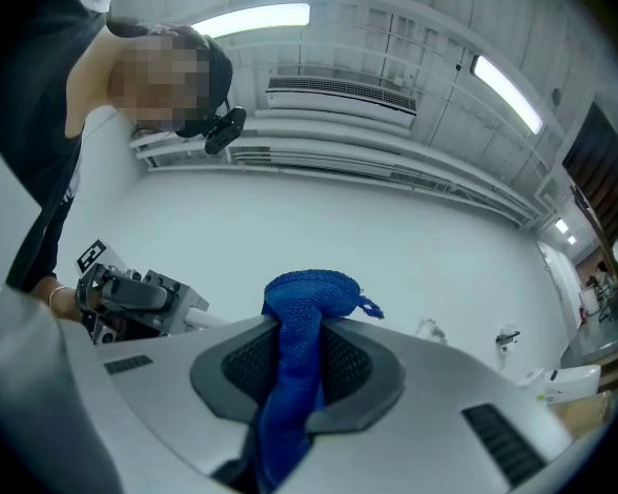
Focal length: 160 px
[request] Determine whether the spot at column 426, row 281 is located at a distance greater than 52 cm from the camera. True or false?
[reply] true
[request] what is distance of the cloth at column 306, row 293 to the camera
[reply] 9.4 cm
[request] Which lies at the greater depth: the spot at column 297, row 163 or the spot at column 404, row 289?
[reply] the spot at column 297, row 163
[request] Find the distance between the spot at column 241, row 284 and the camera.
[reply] 86.9 cm
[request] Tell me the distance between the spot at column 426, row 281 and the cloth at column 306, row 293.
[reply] 121.3 cm
